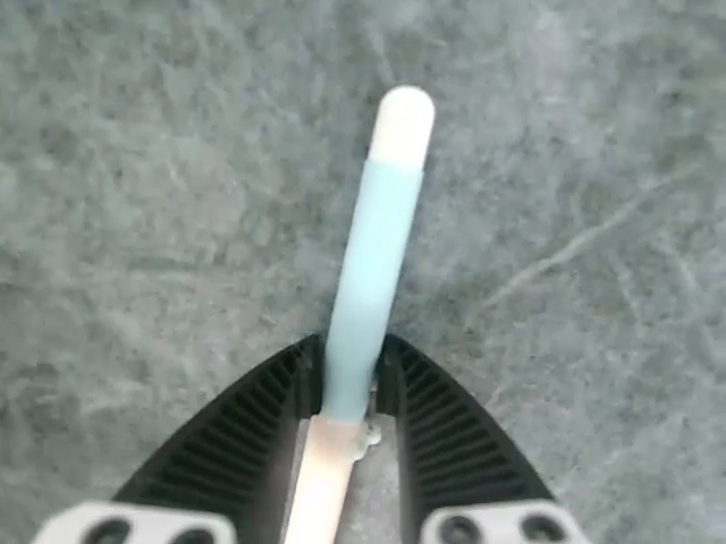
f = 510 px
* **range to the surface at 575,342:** 0.128 meters
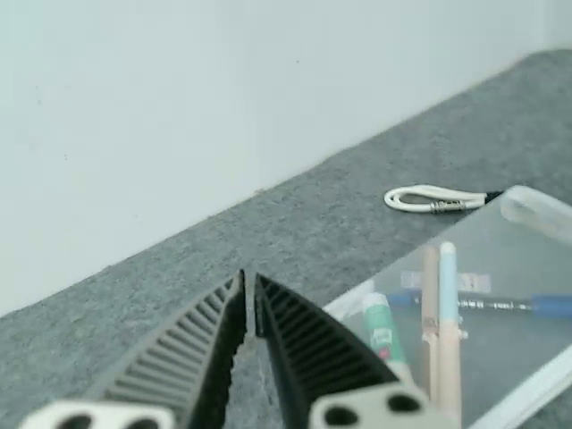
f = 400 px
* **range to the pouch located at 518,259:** 0.303 meters
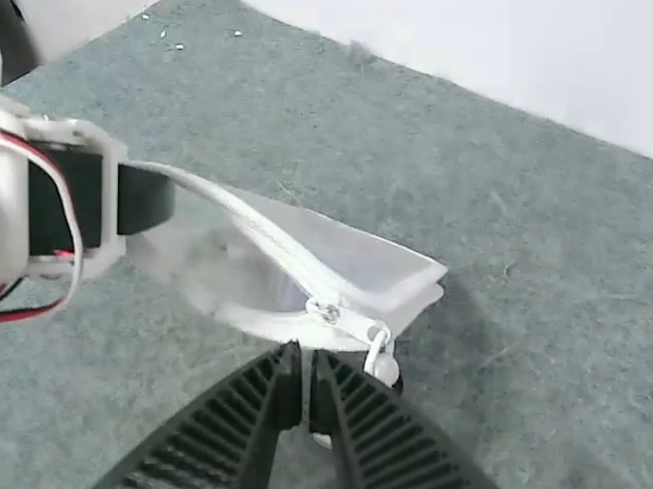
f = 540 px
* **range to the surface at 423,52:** 0.538 meters
